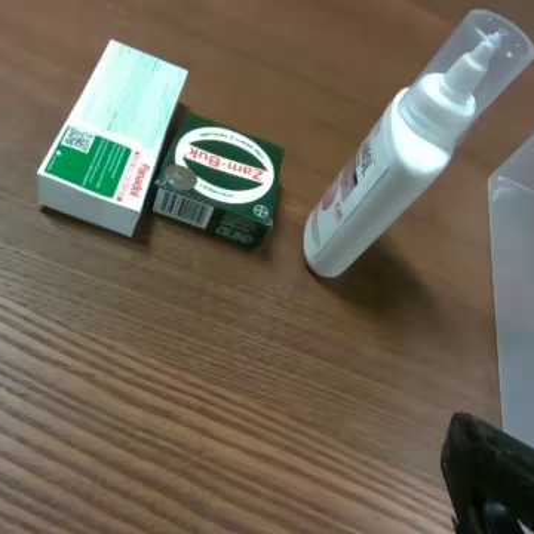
A person stands in front of the camera, facing it. Which of their hands, left or right, is farther from the white spray bottle @ (402,156)? Right
If the white-and-green box @ (97,169) were pushed to the left in the image, would it end up nearer the photo's centre? No
If this photo were printed as a transparency, would the white-and-green box @ (97,169) appear on the right or left when viewed face-up? Left
